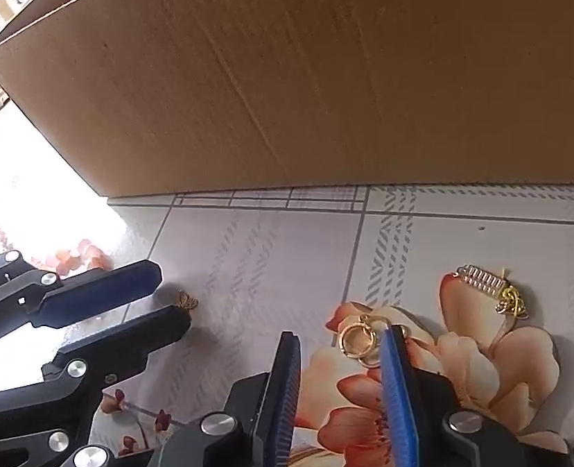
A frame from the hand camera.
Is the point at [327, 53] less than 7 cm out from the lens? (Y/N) N.
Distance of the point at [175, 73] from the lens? 13.8 cm.
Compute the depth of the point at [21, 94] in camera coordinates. 16.2 cm.
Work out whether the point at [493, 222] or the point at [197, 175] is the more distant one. The point at [197, 175].
